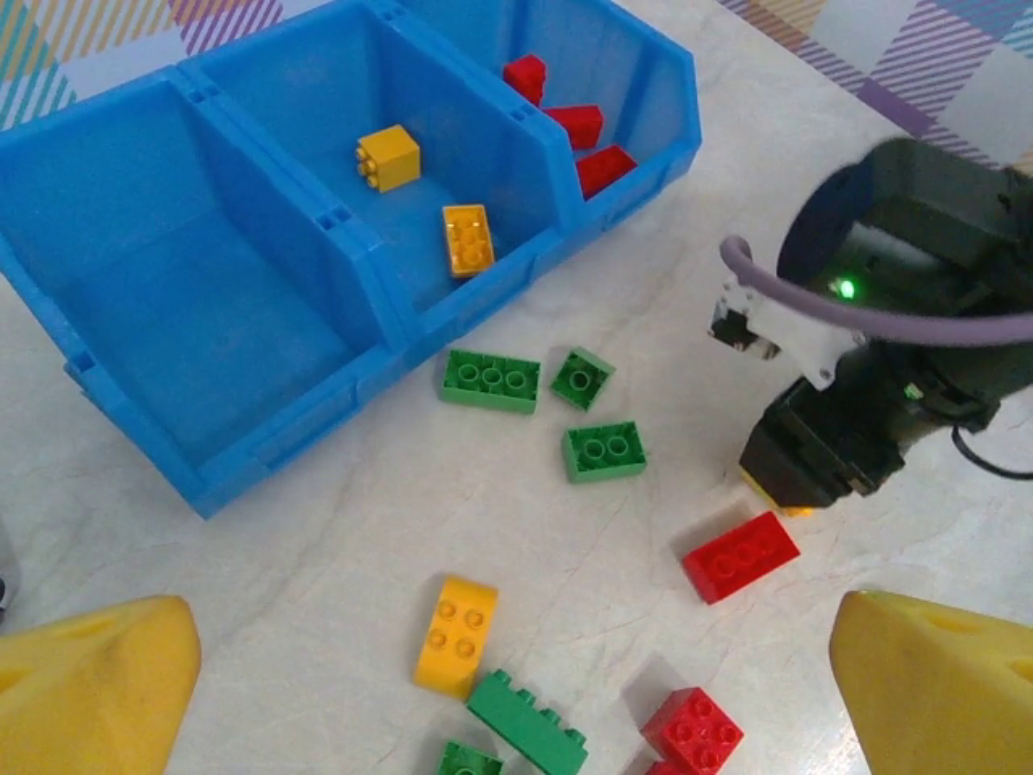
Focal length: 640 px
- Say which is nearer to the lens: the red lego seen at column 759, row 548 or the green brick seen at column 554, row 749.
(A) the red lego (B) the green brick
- B
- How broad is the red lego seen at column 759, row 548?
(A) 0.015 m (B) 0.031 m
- B
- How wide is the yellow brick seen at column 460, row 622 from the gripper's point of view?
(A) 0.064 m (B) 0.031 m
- B
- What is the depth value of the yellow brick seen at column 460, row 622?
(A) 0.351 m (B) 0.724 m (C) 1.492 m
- A
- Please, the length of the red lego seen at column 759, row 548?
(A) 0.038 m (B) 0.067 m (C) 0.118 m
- B
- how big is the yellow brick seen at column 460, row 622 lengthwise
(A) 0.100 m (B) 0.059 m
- B
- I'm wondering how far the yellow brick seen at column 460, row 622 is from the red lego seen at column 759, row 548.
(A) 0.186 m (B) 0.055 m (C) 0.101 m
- A
